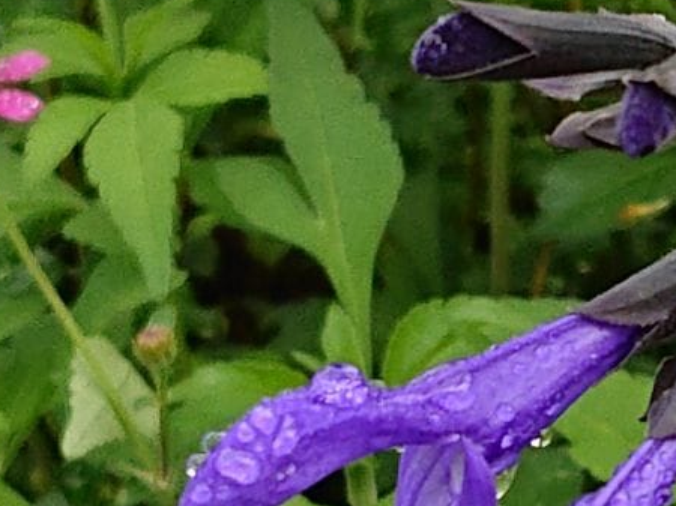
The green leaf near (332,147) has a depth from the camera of 0.35 m.
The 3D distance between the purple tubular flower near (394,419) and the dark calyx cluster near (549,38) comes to 0.03 m.
